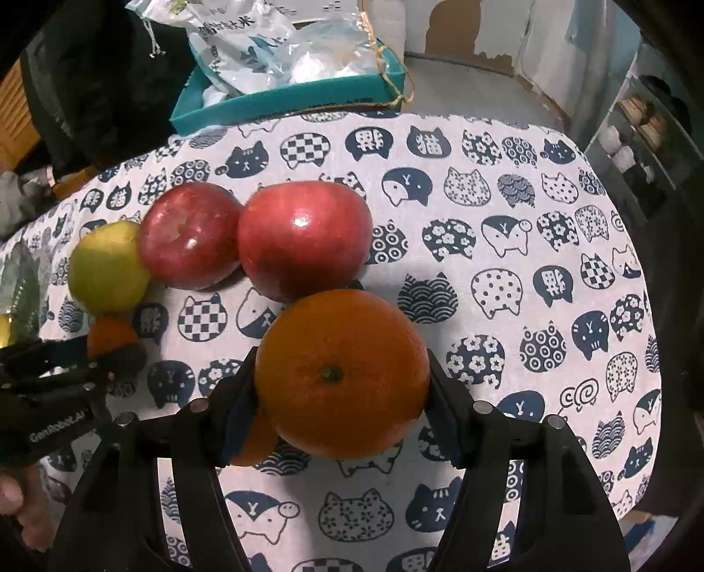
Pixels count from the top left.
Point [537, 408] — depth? 12.9 cm
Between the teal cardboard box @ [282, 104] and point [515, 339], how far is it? 38.1 cm
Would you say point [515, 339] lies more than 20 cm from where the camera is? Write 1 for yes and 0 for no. 0
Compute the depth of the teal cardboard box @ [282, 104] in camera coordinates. 30.9 cm
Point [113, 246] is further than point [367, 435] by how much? 4.9 cm
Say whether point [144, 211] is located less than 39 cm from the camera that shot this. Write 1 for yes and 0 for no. 1
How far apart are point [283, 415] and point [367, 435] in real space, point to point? 2.8 cm
